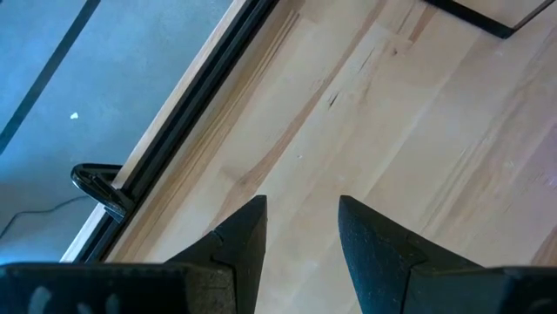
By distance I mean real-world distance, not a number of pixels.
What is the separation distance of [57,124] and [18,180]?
35.5 centimetres

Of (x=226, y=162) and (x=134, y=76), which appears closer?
(x=226, y=162)

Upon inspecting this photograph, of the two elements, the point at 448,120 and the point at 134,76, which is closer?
the point at 448,120

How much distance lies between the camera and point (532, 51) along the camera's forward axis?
0.808 ft

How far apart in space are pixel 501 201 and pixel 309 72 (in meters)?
0.208

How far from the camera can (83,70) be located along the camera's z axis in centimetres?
141.7

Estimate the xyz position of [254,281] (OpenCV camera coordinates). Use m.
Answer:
(-0.007, 0.035, 0.081)

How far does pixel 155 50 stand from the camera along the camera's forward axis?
4.406 ft

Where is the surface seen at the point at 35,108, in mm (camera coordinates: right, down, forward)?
(-1282, -265, 1457)

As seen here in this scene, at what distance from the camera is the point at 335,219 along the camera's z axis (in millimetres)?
266

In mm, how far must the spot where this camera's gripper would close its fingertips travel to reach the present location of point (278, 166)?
173

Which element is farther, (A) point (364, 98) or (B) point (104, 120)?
(B) point (104, 120)

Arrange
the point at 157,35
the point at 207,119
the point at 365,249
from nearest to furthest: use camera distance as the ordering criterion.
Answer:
the point at 365,249 < the point at 207,119 < the point at 157,35

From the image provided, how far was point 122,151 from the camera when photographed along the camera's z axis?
4.350 ft

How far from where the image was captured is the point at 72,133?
1395mm

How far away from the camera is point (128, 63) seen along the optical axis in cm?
136.7

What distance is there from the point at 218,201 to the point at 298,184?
3.33 inches

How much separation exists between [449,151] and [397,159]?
45 millimetres

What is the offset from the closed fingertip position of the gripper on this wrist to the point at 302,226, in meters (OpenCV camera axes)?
(0.011, 0.045, 0.162)

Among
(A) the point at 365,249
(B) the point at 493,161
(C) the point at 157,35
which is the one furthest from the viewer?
(C) the point at 157,35

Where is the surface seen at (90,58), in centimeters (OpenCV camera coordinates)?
(-96.2, -50.9, 141.6)

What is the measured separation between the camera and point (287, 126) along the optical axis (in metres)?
0.283

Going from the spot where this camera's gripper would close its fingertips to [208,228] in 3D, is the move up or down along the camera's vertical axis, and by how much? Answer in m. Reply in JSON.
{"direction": "down", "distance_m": 0.052}

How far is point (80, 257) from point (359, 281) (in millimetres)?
331

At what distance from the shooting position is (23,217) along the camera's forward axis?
141.0cm

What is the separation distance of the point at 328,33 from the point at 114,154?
1.348 metres

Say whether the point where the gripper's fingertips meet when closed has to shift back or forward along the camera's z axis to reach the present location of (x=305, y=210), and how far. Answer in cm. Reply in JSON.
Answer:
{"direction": "forward", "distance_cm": 16.3}
